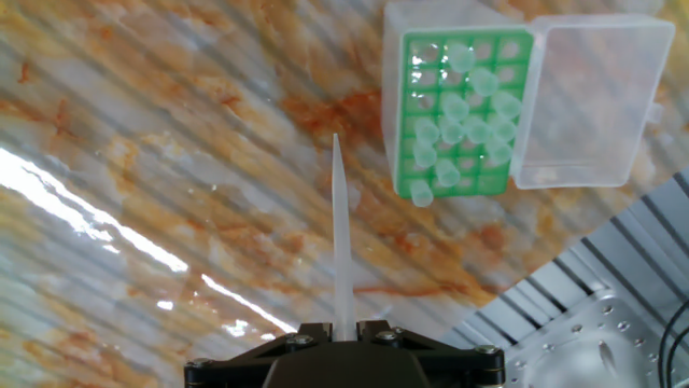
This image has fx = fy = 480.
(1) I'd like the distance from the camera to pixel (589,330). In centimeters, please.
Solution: 65.2 cm
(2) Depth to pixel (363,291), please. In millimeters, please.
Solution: 610 mm
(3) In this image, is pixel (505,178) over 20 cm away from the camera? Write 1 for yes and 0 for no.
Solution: 1
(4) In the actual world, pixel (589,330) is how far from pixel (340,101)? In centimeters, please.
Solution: 46.0 cm
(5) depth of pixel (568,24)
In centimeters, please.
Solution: 33.3 cm
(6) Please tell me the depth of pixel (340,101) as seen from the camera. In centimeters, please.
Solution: 47.7 cm
